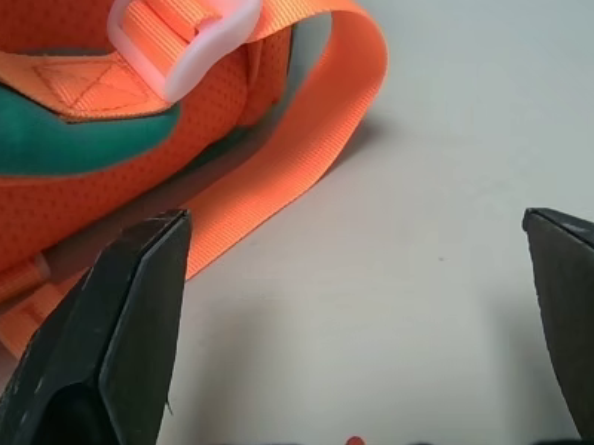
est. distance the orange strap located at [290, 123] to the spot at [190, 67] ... 7 cm
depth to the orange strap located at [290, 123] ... 22 cm
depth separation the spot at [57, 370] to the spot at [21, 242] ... 7 cm
